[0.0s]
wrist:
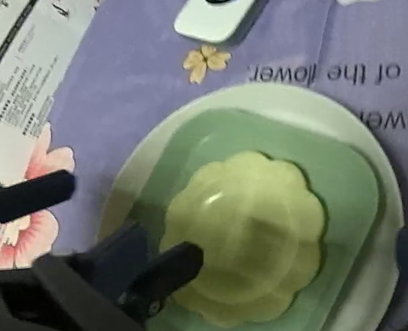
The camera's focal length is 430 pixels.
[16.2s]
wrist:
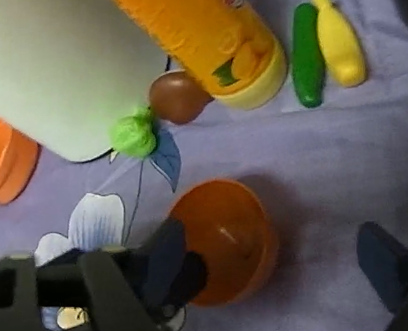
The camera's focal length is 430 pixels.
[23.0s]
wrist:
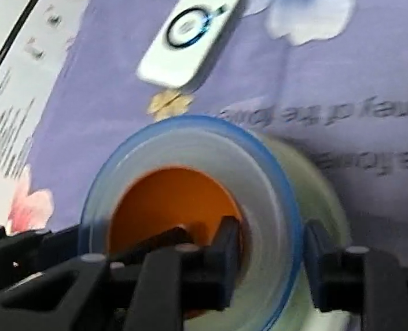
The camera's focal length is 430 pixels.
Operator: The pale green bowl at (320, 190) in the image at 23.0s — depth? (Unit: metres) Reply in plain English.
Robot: As far as I can tell, the pale green bowl at (320, 190) in the image at 23.0s is 0.220 m from the camera.
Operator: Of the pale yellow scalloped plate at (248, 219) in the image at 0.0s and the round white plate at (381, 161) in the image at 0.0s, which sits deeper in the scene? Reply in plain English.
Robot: Comparing the round white plate at (381, 161) in the image at 0.0s and the pale yellow scalloped plate at (248, 219) in the image at 0.0s, the more distant object is the pale yellow scalloped plate.
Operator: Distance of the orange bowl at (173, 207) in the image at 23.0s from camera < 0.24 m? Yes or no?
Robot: Yes.
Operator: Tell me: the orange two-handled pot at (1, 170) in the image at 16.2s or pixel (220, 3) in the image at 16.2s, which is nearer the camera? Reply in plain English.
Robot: Checking the orange two-handled pot at (1, 170) in the image at 16.2s against pixel (220, 3) in the image at 16.2s, the one with less depth is pixel (220, 3) in the image at 16.2s.
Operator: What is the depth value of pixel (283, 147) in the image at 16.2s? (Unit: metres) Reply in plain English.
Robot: The distance between the lens and pixel (283, 147) in the image at 16.2s is 0.246 m.
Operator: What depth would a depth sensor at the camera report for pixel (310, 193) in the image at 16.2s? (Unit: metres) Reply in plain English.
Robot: The photo places pixel (310, 193) in the image at 16.2s at a depth of 0.225 m.
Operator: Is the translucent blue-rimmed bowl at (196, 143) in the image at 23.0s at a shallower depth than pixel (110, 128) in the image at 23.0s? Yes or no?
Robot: Yes.
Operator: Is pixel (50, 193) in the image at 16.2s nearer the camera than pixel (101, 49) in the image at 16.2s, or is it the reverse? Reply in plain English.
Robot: The nearer to the camera, of pixel (50, 193) in the image at 16.2s and pixel (101, 49) in the image at 16.2s, is pixel (101, 49) in the image at 16.2s.
